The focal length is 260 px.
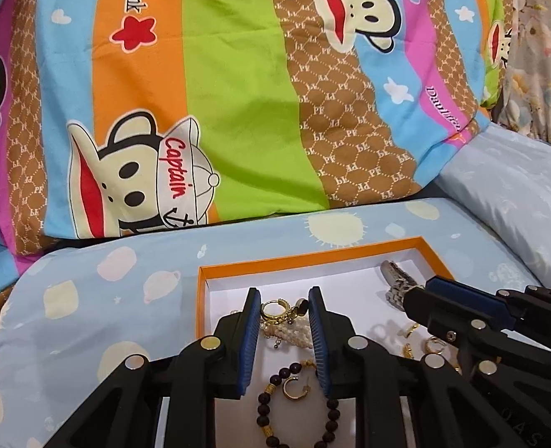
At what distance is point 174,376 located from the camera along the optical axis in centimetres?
6.2

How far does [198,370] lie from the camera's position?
65 millimetres

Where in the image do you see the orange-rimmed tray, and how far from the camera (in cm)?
[202, 291], 18.2 cm

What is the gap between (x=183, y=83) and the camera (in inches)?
11.20

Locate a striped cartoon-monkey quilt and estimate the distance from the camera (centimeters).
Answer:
(241, 83), 30.1 centimeters

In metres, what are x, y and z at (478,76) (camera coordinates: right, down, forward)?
(0.546, -0.406, 0.441)

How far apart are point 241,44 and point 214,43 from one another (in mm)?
39

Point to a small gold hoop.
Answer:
(292, 388)

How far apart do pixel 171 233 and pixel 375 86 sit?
382 millimetres

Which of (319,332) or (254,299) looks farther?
(254,299)

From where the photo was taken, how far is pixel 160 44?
263mm

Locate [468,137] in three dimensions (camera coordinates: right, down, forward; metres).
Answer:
(0.409, -0.186, 0.406)

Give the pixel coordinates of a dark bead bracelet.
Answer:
(262, 405)

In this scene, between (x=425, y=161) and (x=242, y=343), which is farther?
(x=425, y=161)

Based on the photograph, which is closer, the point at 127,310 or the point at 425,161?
the point at 127,310

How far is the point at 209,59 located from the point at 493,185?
1.503ft

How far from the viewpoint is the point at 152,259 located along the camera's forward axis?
23.4 centimetres

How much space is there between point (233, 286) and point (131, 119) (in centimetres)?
24.7

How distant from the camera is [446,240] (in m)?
0.256

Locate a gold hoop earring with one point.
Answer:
(273,309)

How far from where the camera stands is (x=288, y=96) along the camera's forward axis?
317 millimetres

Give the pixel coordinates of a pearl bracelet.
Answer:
(283, 334)

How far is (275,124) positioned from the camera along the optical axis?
1.064 feet
